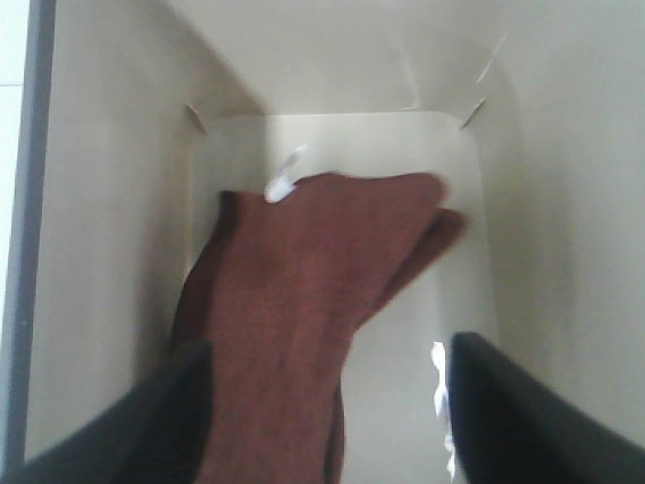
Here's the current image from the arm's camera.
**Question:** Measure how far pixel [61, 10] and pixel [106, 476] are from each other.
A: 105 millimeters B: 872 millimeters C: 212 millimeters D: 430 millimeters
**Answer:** C

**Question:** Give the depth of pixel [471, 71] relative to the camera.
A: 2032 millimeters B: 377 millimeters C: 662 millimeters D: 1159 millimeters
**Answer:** B

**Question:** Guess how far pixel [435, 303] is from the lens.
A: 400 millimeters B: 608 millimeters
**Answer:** A

